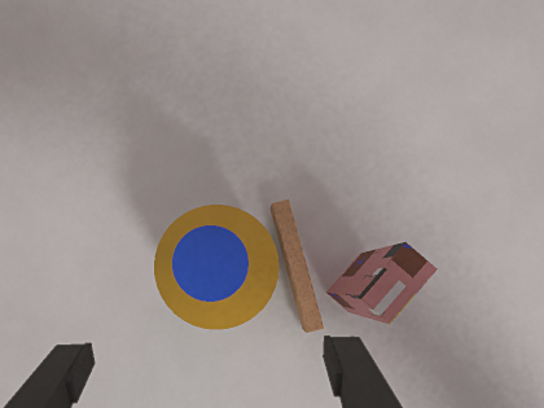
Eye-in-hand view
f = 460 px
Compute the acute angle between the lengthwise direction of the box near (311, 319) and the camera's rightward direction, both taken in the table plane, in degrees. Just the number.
75
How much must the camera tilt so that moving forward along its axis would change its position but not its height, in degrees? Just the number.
80
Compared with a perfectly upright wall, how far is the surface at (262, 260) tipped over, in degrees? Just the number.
35
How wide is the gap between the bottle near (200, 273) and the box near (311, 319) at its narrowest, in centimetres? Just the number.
0.9
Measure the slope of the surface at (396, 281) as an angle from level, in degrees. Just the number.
0
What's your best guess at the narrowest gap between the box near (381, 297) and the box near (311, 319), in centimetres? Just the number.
1.0
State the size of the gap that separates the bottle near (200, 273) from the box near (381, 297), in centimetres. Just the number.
3.7
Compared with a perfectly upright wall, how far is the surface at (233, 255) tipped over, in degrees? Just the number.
90
